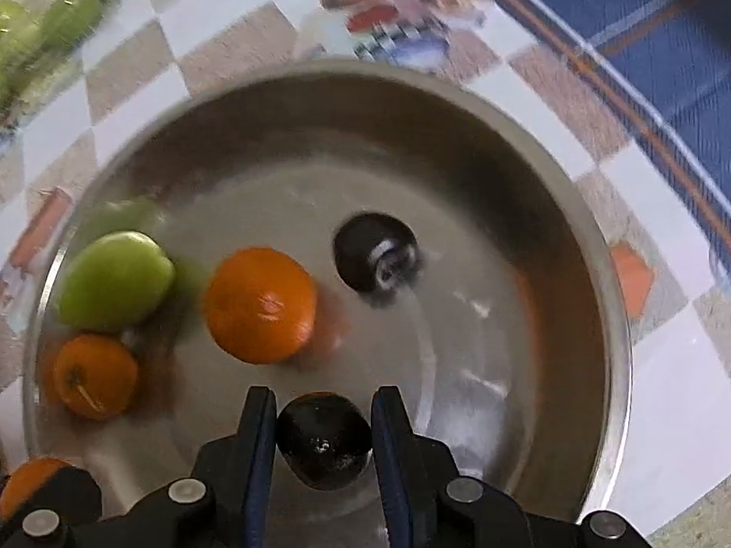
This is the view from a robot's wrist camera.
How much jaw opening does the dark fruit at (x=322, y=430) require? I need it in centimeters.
2.3 cm.
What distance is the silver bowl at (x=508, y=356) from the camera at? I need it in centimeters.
15.0 cm.
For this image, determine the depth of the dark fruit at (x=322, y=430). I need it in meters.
0.116 m.
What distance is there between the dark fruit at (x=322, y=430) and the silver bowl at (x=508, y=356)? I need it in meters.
0.072 m.
